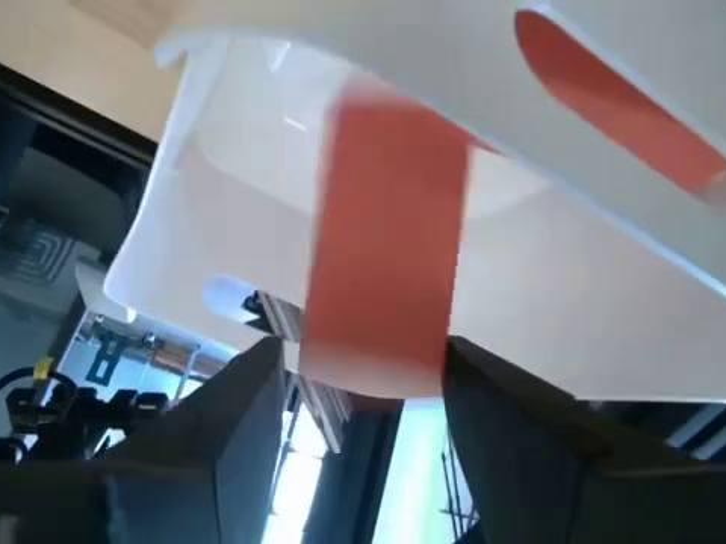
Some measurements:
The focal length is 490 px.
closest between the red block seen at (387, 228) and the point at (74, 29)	the red block seen at (387, 228)
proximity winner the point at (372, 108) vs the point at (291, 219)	the point at (372, 108)
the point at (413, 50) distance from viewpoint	2.8 inches
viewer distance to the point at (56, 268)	37.7 inches
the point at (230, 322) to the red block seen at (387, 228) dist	5.7 inches
